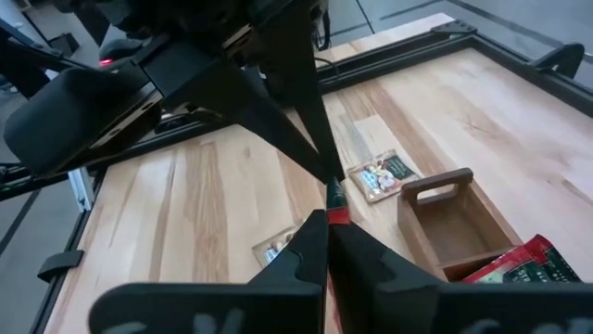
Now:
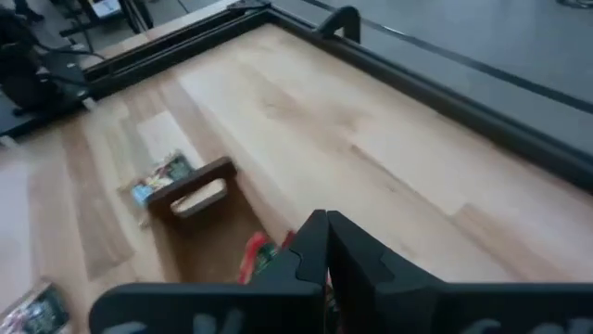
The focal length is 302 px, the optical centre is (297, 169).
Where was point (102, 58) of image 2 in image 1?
[327, 62]
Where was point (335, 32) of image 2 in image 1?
[553, 68]
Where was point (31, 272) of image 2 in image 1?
[292, 214]
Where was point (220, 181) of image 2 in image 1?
[454, 185]
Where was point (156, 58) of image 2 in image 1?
[369, 69]
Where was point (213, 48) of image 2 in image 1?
[415, 65]
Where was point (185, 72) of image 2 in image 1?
[391, 84]
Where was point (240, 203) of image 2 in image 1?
[462, 204]
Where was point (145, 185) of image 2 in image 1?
[370, 171]
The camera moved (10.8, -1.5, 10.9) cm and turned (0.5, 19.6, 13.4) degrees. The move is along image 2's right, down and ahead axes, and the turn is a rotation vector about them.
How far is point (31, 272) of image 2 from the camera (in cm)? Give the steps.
In image 1: (292, 214)
Lens distortion: small
With the camera's turn undone = (292, 214) rotated by (-0.5, -19.6, -13.4) degrees = (197, 232)
Shift in x = 197 - 31 = 166 px
Pixels from centre = 197 - 297 = -100 px
Depth = (focal length × move right - pixels from centre × move ahead) / shift = (302 × 10.8 - (-100) × 10.9) / 166 = (3261.6 - (-1090)) / 166 = 4351.6 / 166 = 26.2 cm
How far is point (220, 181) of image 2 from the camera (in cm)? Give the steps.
In image 1: (454, 185)
Lens distortion: small
With the camera's turn undone = (454, 185) rotated by (-0.5, -19.6, -13.4) degrees = (339, 164)
Shift in x = 339 - 220 = 119 px
Pixels from centre = 339 - 297 = 42 px
Depth = (focal length × move right - pixels from centre × move ahead) / shift = (302 × 10.8 - 42 × 10.9) / 119 = (3261.6 - 457.8) / 119 = 2803.8 / 119 = 23.6 cm
